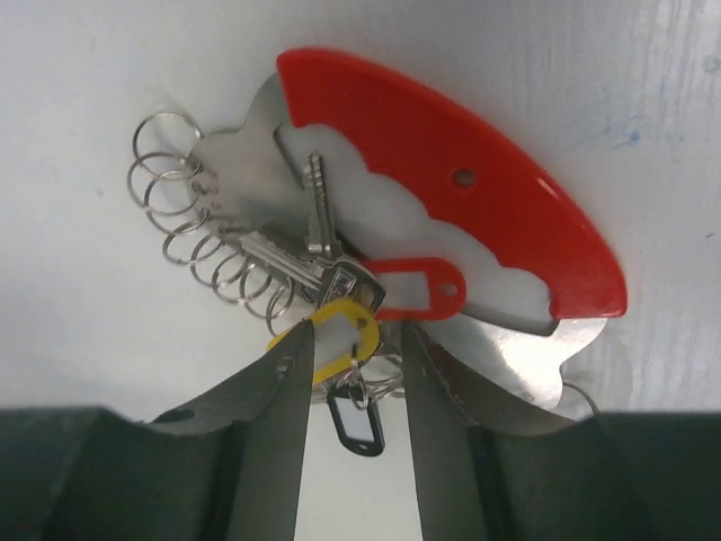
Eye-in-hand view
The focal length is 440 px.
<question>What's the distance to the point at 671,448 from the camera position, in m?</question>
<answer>0.032 m.</answer>
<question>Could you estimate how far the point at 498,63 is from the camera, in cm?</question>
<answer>10.4 cm.</answer>
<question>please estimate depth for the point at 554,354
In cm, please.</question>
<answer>14.1 cm.</answer>
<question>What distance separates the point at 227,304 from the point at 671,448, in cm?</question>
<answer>17.3 cm.</answer>
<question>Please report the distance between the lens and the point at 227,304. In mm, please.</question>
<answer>185 mm.</answer>
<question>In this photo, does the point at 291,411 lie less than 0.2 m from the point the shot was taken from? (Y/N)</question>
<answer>Y.</answer>
